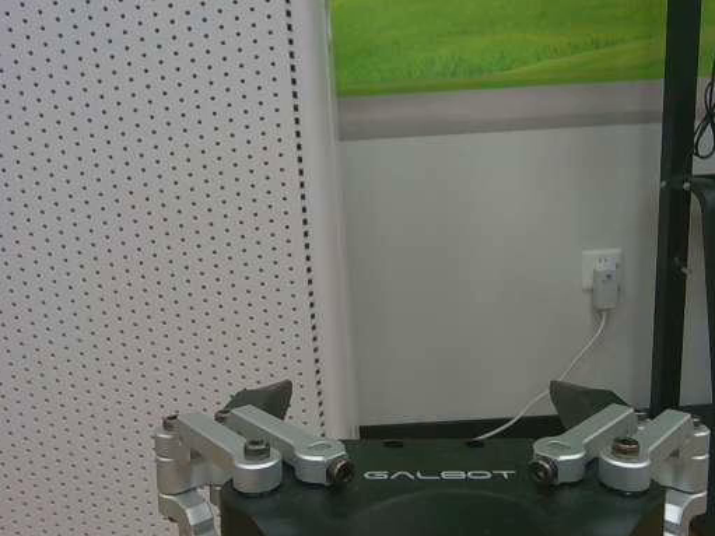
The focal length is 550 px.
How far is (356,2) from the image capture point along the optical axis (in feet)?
3.491

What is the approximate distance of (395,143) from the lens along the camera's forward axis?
1.116m

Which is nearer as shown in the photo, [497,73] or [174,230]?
[174,230]

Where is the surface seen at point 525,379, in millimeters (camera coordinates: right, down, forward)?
(375, 250, 1206)

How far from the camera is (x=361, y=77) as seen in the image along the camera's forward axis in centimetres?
109.2

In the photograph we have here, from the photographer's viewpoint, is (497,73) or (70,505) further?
(497,73)

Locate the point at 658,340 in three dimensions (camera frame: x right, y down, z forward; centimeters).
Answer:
(59.1, 14.3, 104.0)

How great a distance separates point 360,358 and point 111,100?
0.757 metres

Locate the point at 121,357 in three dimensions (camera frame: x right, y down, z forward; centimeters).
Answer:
(-27.9, 10.6, 67.2)

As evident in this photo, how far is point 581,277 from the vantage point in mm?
1150

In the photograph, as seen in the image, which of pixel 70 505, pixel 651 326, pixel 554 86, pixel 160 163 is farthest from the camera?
pixel 651 326

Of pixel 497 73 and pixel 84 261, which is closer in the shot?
pixel 84 261

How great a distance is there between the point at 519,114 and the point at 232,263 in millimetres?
717

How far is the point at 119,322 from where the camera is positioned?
26.12 inches

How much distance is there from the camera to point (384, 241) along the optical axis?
3.803 feet

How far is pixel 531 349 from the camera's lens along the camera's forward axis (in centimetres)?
119.0

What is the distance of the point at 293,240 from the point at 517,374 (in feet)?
2.503

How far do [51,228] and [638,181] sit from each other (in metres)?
1.046

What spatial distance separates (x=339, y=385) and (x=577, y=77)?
2.604 feet

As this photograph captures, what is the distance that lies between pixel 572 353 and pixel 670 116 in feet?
1.726

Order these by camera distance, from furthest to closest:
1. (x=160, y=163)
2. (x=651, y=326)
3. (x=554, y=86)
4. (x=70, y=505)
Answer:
(x=651, y=326) → (x=554, y=86) → (x=70, y=505) → (x=160, y=163)

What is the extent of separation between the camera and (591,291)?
45.34 inches

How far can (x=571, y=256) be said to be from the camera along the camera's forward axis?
1143 mm
